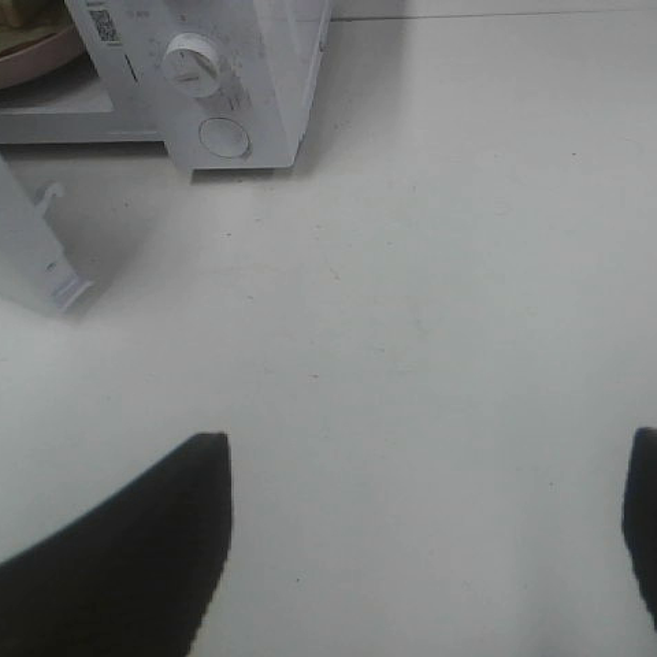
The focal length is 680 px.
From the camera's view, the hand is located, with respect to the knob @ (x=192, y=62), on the right.
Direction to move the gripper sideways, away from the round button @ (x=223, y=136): right.
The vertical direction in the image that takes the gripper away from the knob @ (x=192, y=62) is down.
